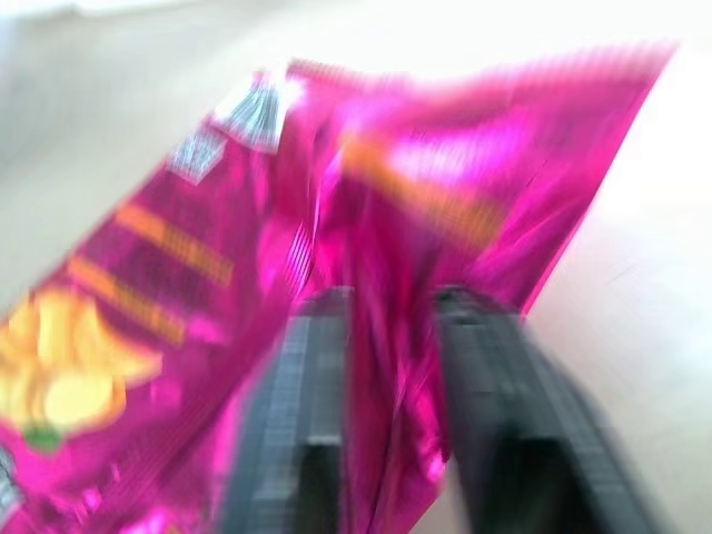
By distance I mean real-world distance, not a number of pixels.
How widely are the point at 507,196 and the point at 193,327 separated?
88 mm

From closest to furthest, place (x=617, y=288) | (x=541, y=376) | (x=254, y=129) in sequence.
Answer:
(x=541, y=376)
(x=617, y=288)
(x=254, y=129)

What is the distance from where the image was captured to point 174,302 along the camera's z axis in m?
0.125

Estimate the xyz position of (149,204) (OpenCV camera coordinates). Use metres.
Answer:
(-0.066, -0.020, 0.144)

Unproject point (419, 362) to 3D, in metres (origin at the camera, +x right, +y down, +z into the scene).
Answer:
(0.016, 0.022, 0.099)

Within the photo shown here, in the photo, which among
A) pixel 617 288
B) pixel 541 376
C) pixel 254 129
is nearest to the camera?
pixel 541 376

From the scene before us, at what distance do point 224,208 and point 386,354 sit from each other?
70 mm

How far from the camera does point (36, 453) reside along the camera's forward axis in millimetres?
109

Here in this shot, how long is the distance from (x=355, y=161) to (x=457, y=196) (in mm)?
30

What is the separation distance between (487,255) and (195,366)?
0.258 feet

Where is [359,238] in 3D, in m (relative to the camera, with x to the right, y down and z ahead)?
(0.002, -0.007, 0.112)

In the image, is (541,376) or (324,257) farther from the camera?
(324,257)

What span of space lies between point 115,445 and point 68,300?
4.7 centimetres

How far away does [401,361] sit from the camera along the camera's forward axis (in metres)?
0.101

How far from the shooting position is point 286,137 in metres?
0.134

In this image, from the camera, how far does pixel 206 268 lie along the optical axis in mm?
129

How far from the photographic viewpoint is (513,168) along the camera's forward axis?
0.316 ft

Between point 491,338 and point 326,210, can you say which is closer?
point 491,338

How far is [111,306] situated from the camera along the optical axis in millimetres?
127

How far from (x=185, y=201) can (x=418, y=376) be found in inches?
3.63

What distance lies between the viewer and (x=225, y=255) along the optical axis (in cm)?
13.0

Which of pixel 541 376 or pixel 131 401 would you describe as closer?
pixel 541 376

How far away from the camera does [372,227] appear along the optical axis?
0.365 ft
